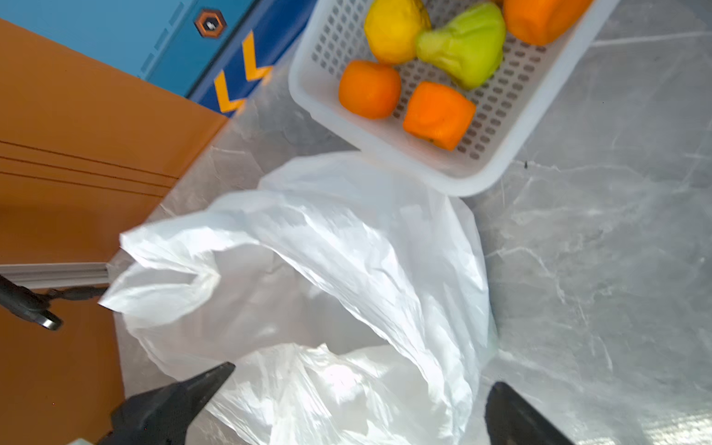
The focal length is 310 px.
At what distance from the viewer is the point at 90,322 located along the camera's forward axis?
2.425 feet

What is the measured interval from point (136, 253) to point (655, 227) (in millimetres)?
410

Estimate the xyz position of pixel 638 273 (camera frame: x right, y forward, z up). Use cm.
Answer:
(24.3, 28.5, -4.2)

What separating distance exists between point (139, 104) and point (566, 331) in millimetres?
666

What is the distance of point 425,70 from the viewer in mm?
389

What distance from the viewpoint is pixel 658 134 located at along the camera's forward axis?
0.934 feet

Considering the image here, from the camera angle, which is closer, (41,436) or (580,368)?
(580,368)

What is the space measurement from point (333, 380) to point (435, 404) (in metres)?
0.116

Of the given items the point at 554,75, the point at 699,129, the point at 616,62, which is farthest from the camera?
the point at 616,62

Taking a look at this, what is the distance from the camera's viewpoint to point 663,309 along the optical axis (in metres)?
0.276

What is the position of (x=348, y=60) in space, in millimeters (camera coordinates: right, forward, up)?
(-11, 405, 199)

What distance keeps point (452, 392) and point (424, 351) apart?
0.132 feet

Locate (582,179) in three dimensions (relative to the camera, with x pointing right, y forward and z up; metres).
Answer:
(0.214, 0.308, 0.038)

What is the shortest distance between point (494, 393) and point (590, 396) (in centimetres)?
28.2

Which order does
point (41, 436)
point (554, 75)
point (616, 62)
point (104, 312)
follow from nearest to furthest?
point (554, 75), point (616, 62), point (41, 436), point (104, 312)

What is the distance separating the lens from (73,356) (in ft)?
2.243

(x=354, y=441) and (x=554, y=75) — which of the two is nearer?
(x=554, y=75)

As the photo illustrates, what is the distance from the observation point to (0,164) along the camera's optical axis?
0.474 m

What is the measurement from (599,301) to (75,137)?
0.757m

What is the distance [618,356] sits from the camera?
11.31 inches

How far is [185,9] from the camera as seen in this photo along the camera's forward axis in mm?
421

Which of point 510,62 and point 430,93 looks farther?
point 510,62

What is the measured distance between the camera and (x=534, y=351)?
318 mm
